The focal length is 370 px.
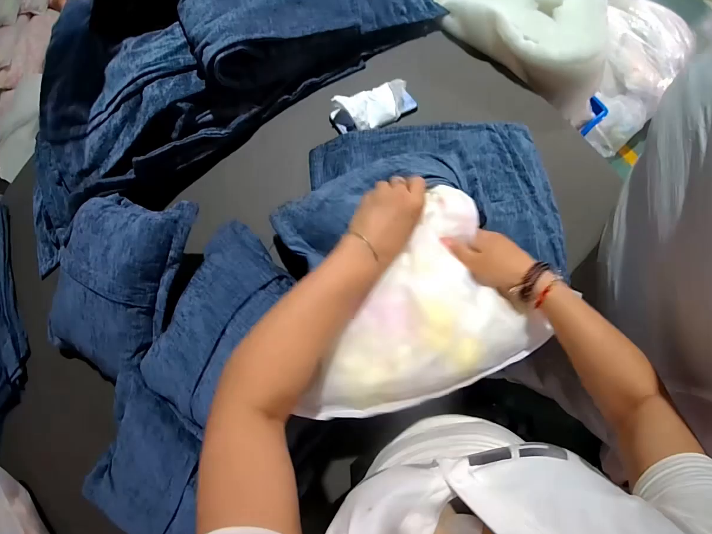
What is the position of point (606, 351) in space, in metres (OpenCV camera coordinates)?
(0.255, 0.086, 0.304)

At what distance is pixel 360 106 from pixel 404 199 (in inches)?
13.22

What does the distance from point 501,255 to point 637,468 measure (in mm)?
277

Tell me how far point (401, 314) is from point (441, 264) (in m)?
0.076

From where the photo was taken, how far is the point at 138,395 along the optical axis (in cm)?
43.6

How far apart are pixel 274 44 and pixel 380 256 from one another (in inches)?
18.83

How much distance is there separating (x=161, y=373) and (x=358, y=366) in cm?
28.3

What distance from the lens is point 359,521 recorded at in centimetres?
19.3

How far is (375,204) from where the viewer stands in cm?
40.9

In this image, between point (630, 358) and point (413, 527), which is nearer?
point (413, 527)

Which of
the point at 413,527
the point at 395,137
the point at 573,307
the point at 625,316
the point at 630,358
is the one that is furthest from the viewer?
the point at 395,137

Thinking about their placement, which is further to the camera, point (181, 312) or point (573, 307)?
point (181, 312)

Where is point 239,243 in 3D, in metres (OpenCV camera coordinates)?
(-0.177, -0.037, 0.532)

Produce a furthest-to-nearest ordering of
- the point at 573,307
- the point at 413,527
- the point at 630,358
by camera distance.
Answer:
the point at 573,307, the point at 630,358, the point at 413,527

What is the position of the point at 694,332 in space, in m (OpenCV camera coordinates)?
(0.352, 0.064, 0.255)

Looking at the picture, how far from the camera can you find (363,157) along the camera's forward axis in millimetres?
617

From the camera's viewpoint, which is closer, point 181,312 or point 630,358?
point 630,358

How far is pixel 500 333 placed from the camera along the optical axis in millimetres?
387

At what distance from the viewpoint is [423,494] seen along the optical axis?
0.703 ft

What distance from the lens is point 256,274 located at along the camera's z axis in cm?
48.4

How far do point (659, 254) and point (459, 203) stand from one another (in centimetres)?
27.4

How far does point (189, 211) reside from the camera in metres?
0.514

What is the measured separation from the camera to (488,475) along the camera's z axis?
21.3 centimetres
